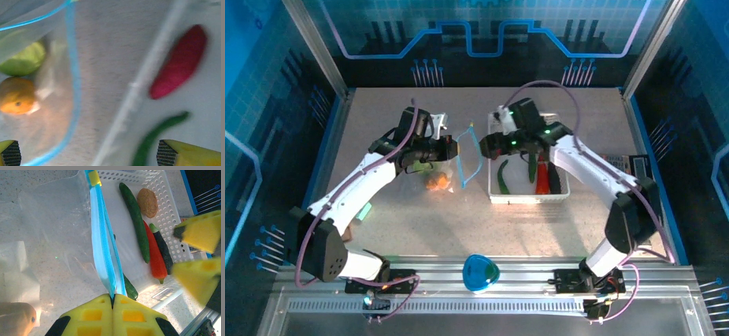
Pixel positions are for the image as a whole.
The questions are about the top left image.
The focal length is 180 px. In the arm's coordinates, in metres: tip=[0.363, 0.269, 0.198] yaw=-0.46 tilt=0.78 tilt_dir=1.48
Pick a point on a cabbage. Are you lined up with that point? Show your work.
Cabbage: pixel (22, 59)
Where the gripper would land if lowered straight down: (132, 136)
Gap right in the image ≈ -0.164 m
Gap up in the image ≈ 0.124 m
Image right, in the arm's axes = (cos(yaw), sin(yaw)) = (cos(-0.46), sin(-0.46)) = (0.896, -0.444)
Image up, in the arm's axes = (-sin(yaw), cos(yaw)) = (0.444, 0.896)
Move = gap right × image right + gap up × image up = -0.164 × (0.896, -0.444) + 0.124 × (0.444, 0.896) = (-0.092, 0.184) m
Goal = tip + move = (0.363, 0.269) + (-0.092, 0.184) = (0.271, 0.453) m
Distance to move = √((-0.092)² + 0.184²) = 0.206 m
Lined up (within 0.02 m)? 0.206 ≥ 0.02, so no
